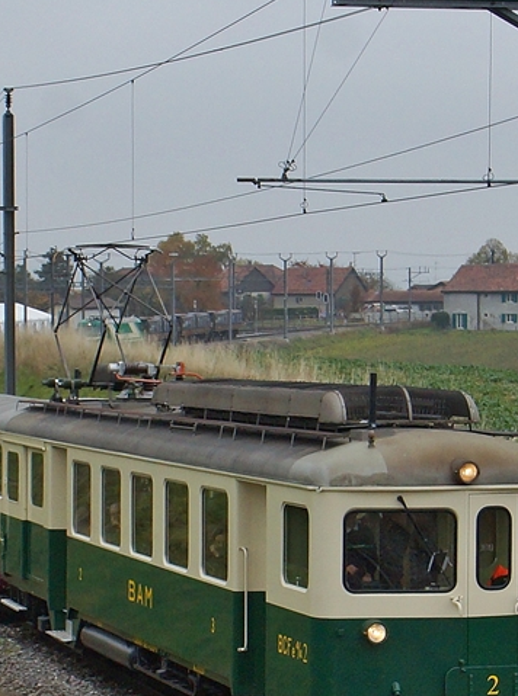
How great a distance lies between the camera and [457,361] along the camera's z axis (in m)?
39.3

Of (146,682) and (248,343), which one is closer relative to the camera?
(146,682)

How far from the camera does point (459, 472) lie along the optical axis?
1093cm

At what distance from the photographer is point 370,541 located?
10.9m

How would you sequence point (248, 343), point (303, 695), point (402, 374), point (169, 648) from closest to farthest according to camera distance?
1. point (303, 695)
2. point (169, 648)
3. point (402, 374)
4. point (248, 343)

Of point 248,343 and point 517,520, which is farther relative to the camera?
point 248,343

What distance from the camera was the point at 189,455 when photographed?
13.0 metres

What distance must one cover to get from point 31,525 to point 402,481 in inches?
302

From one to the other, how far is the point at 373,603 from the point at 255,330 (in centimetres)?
3915

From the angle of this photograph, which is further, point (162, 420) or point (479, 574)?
point (162, 420)

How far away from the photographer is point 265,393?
12835 mm

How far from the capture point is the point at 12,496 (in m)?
18.5

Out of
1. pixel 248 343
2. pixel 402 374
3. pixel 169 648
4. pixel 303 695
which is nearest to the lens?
pixel 303 695

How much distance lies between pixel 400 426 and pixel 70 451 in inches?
221

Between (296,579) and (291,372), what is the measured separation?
18.5 meters

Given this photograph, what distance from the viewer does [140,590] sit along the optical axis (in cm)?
1413

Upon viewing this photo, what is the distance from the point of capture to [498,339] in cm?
4481

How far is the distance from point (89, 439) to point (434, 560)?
5.54 meters

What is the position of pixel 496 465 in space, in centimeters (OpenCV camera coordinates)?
(170, 84, 1110)

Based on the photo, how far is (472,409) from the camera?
1254 centimetres

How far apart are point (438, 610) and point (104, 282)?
37.4 ft

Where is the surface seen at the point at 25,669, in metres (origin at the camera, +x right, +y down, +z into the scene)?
(-2.50, 3.43, 16.52)

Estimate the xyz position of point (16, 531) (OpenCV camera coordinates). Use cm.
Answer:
(-281, 212, 1805)
